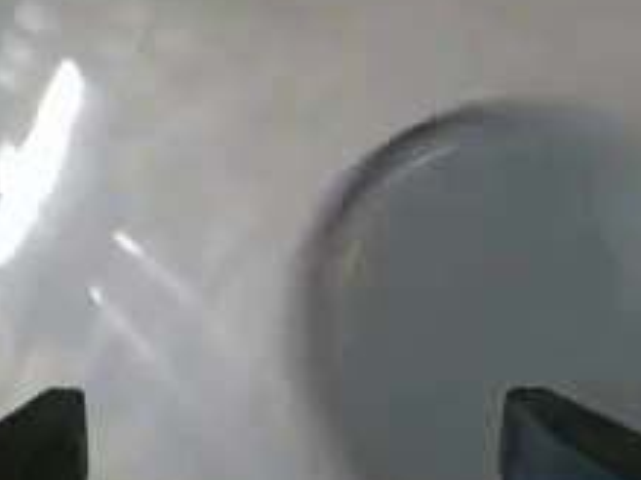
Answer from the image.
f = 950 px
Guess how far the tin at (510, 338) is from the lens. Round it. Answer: 9 in
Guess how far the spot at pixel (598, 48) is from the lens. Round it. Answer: 8 in
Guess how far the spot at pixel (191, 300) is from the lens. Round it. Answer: 11 in
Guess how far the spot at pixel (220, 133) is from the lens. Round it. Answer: 11 in
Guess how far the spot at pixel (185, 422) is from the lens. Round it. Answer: 11 in
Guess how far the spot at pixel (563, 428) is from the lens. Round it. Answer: 4 in
